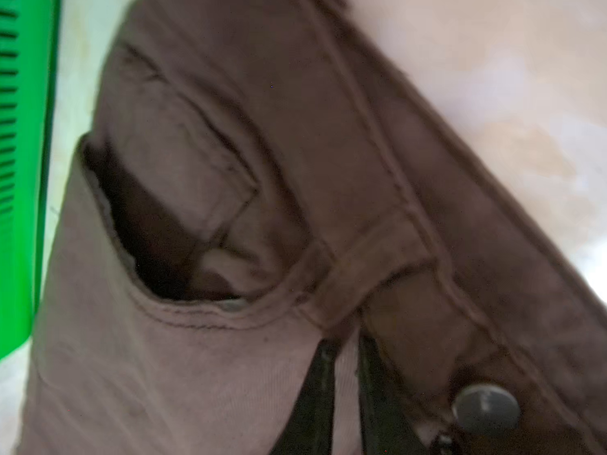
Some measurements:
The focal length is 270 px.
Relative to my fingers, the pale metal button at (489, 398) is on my right.
